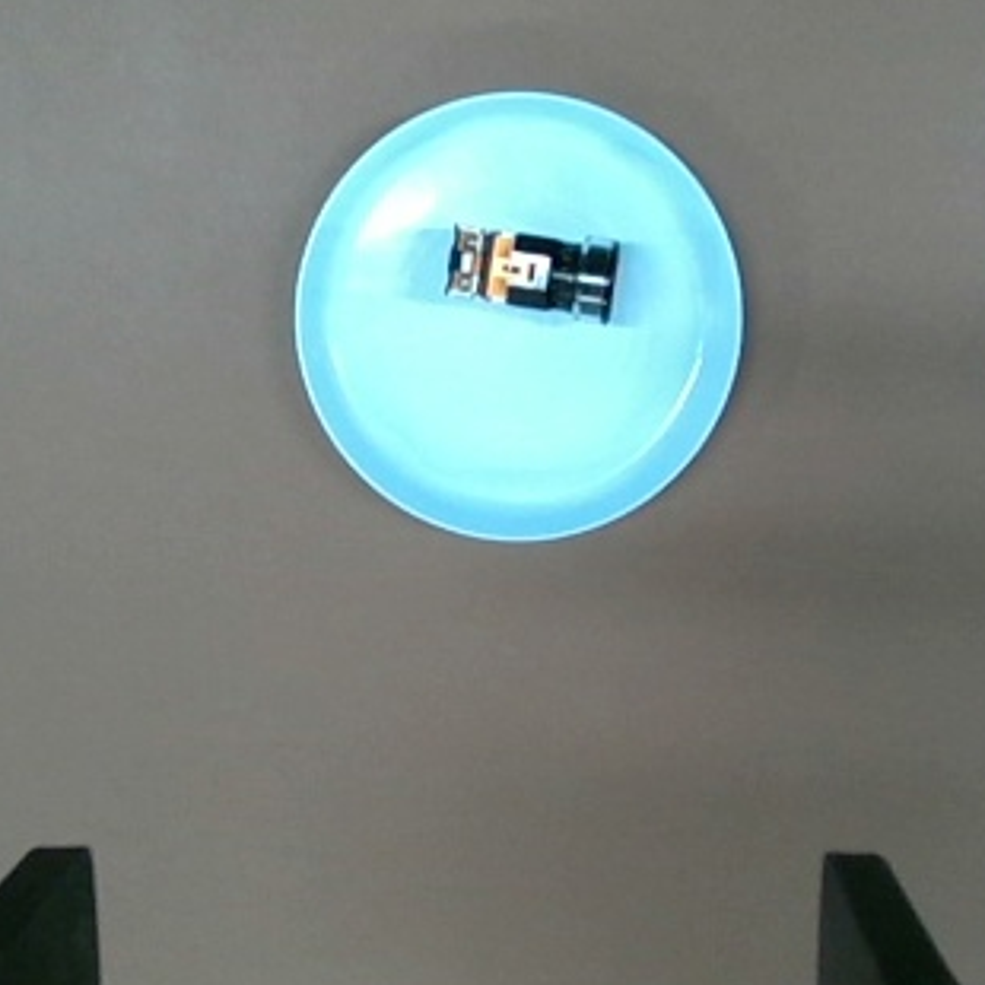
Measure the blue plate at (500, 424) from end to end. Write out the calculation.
Physical span ~ 18.6 cm
Edge pixels: (519, 93), (519, 538)
Span in the image = 538 - 93 = 445 px
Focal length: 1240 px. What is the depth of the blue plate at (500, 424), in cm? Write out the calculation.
Depth = focal length * physical span / span in the image = 1240 * 18.6 / 445 = 51.8 cm
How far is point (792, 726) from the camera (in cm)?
56.0
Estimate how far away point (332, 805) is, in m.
0.565
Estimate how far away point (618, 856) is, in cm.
57.0
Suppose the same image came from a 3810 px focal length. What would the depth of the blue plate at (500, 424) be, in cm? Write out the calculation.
Depth = focal length * physical span / span in the image = 3810 * 18.6 / 445 = 159.2 cm
